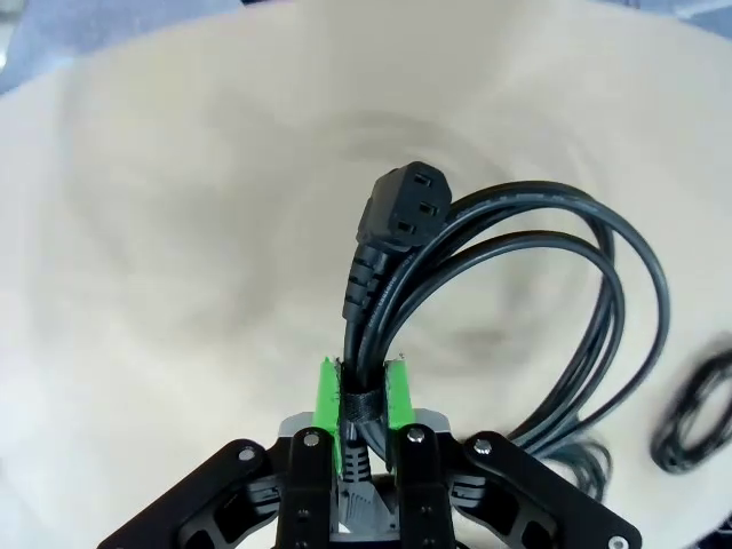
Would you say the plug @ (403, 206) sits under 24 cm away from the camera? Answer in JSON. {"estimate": true}
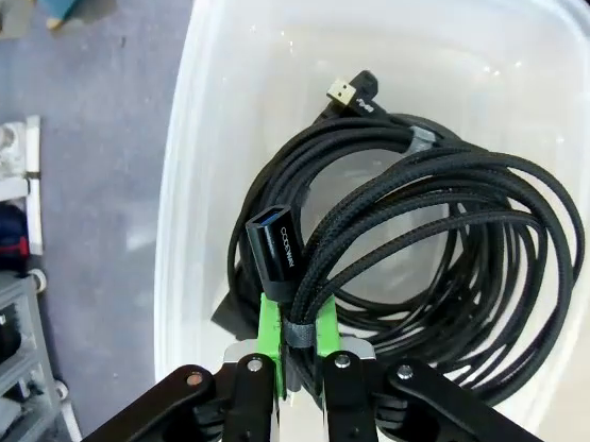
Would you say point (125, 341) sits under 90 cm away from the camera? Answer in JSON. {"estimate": false}
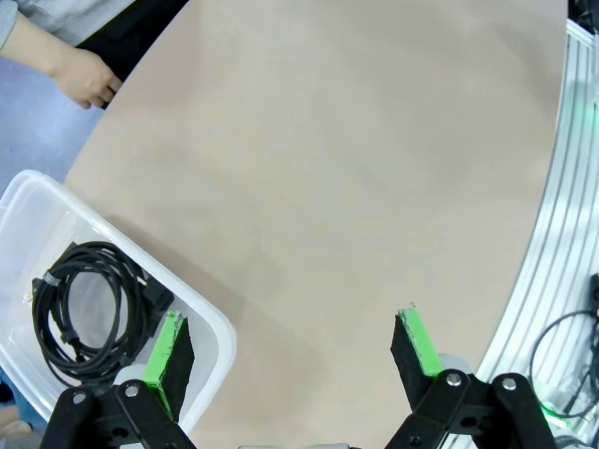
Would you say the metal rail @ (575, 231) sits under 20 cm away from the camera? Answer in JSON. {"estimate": false}
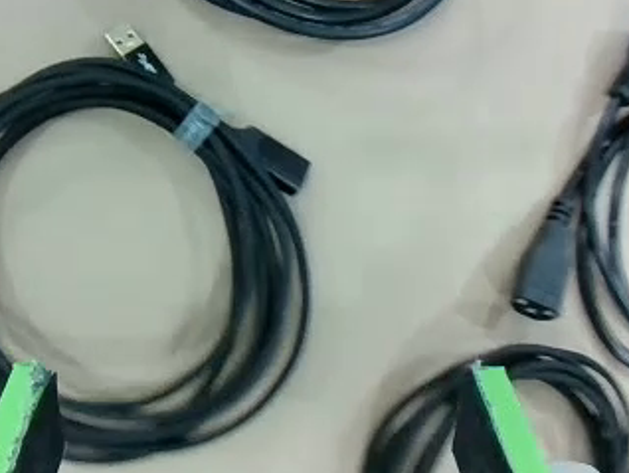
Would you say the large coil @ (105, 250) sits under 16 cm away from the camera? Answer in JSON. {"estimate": false}
